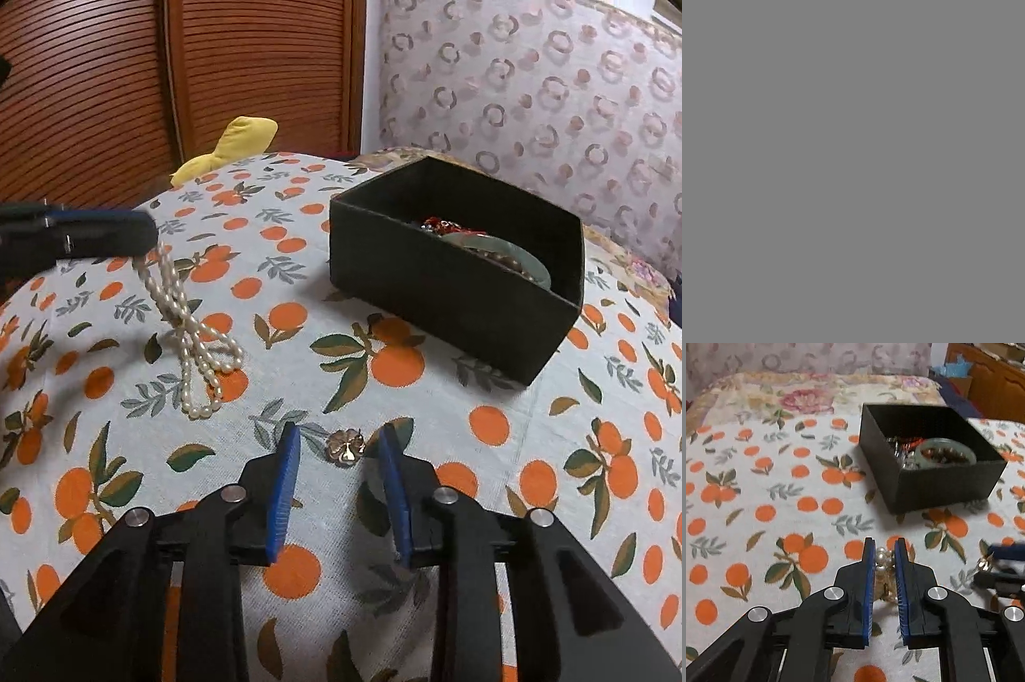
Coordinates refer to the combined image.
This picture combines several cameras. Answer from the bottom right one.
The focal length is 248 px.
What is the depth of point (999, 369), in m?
1.567
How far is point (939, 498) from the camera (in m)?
0.245
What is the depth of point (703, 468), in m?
0.241
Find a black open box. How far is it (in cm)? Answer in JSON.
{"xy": [946, 475], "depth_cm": 22.2}
